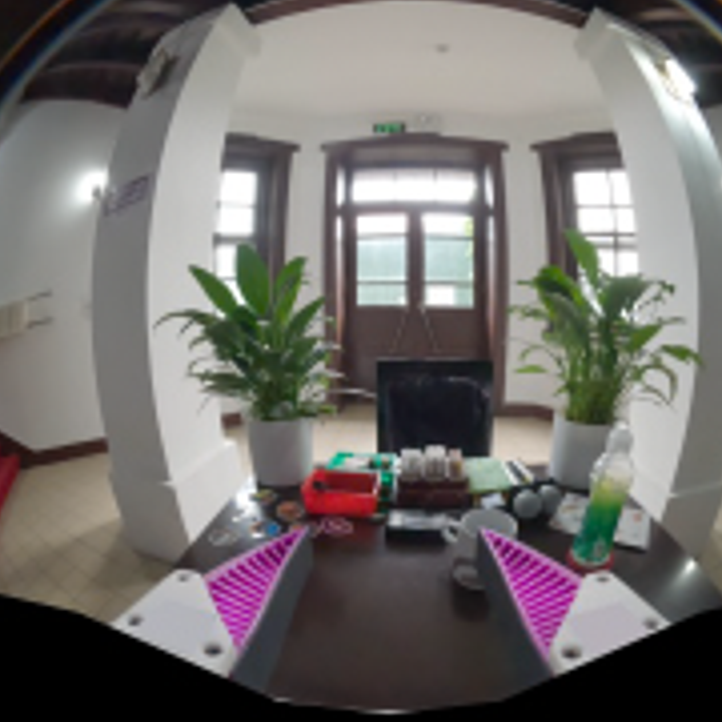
Distance between the green bottle at (607, 503) and the door at (415, 262) please
A rough figure will do. Tell me briefly. About 3.7 m.
Distance between the surface at (154, 491) and the dark worktop at (383, 631) please
A rough figure will do. Tell me briefly. About 1.4 m.
Distance between the surface at (346, 246) and the surface at (495, 266) please
A rough figure will do. Tell me briefly. About 1.6 m.
Distance between the surface at (170, 150) and the surface at (371, 551) please
A rough figure will do. Tell me briefly. About 1.5 m.
Distance between the surface at (419, 435) and the surface at (282, 210) please
A rough figure will do. Tell me briefly. About 3.2 m.
Tell me the distance from the viewpoint to the green bottle at (607, 503). A rough figure will do. Tell me briefly. Roughly 0.3 m from the viewpoint.
Am I right that the dark worktop at (383, 631) is closer to the camera than the door at (415, 262), or not? Write 1 for yes and 0 for no. 1
